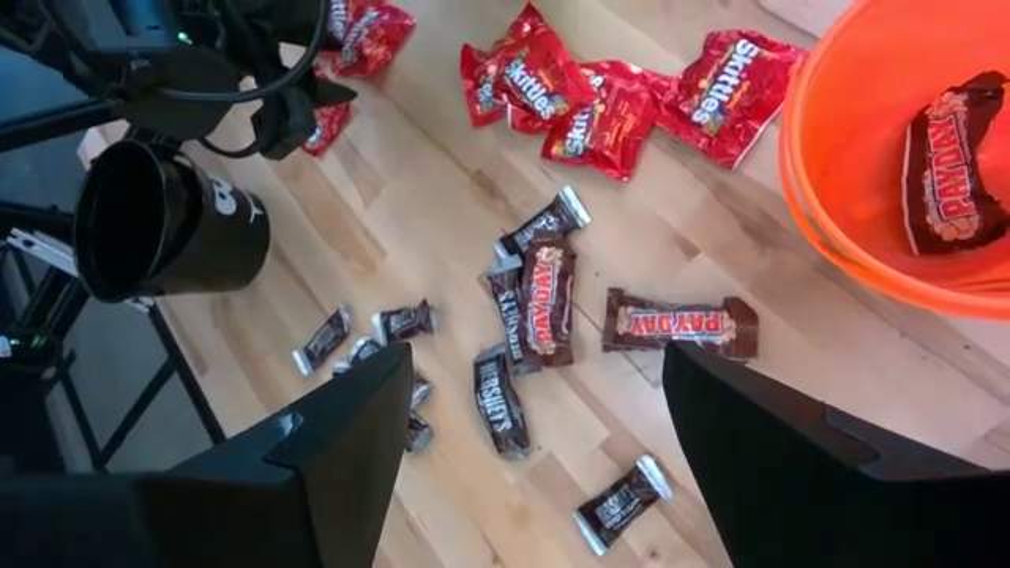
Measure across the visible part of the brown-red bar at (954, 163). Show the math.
Actual span ≈ 8.7 cm
Endpoints: (954, 86), (956, 253)
Span in pixels = sqrt((956 - 954)^2 + (253 - 86)^2) = 167 px
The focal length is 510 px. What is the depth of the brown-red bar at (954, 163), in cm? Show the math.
Depth = focal length * actual span / span in pixels = 510 * 8.7 / 167 = 26.6 cm
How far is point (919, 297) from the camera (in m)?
0.198
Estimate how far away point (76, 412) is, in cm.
222.0
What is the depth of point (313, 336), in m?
0.483
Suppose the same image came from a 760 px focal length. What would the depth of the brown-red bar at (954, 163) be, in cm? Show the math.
Depth = focal length * actual span / span in pixels = 760 * 8.7 / 167 = 39.6 cm
